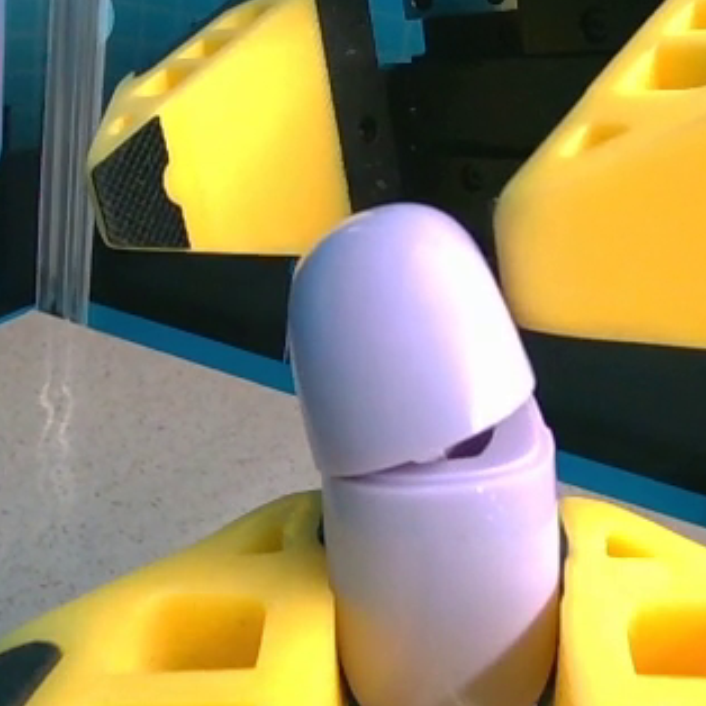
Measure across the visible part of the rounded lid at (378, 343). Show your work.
Physical span ≈ 1.9 cm
Edges: (296, 373), (503, 298)
Apparent span = √((503 − 296)² + (373 − 298)²) = 220 px
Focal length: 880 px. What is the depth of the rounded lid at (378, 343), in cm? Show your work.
Depth = focal length × physical span ÷ apparent span = 880 × 1.9 ÷ 220 = 7.6 cm
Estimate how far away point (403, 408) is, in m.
0.069
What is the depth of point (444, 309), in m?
0.073
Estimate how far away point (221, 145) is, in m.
0.155
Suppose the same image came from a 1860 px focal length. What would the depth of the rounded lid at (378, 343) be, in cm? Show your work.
Depth = focal length × physical span ÷ apparent span = 1860 × 1.9 ÷ 220 = 16.1 cm
